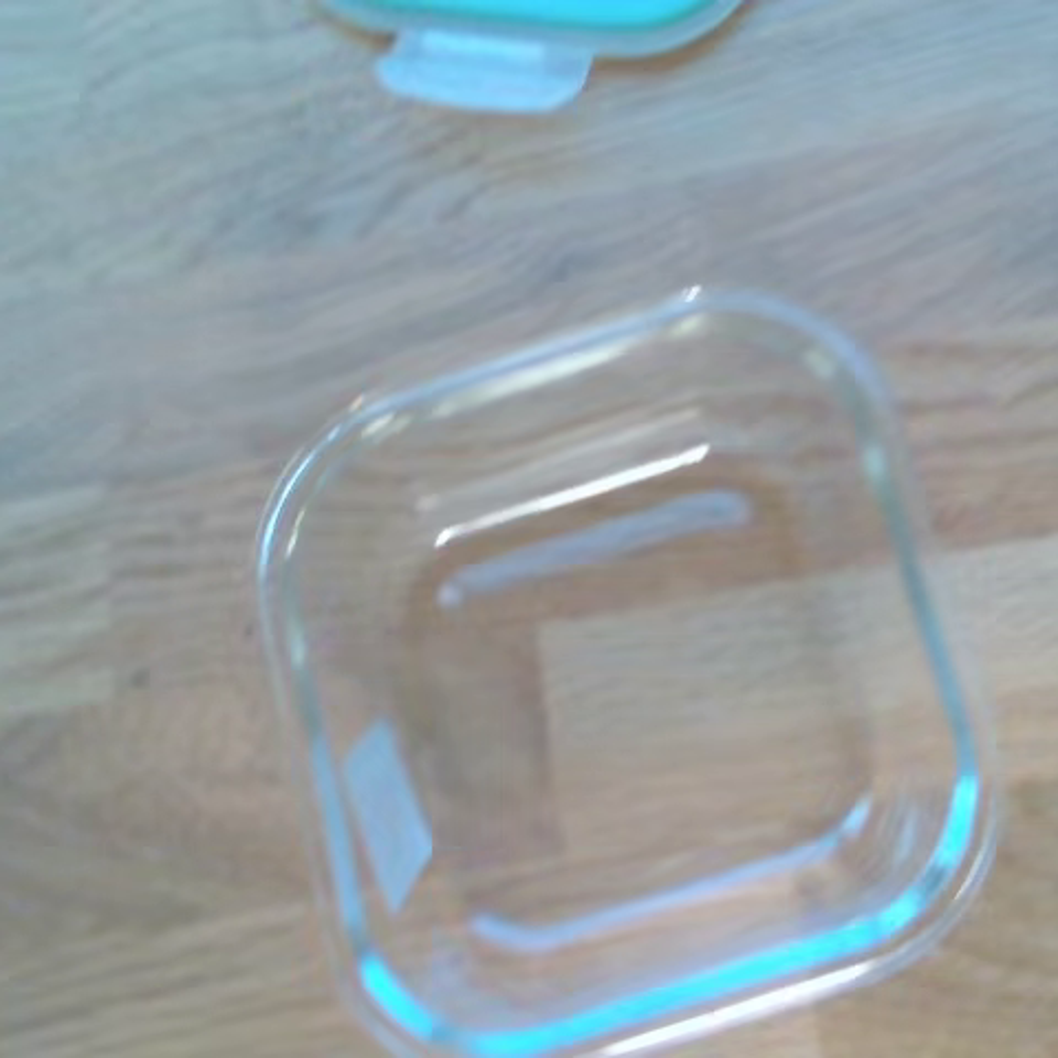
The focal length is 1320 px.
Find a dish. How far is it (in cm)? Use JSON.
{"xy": [624, 693], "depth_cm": 30.1}
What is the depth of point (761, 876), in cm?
28.9
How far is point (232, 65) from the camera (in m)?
0.34
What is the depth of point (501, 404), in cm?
31.8
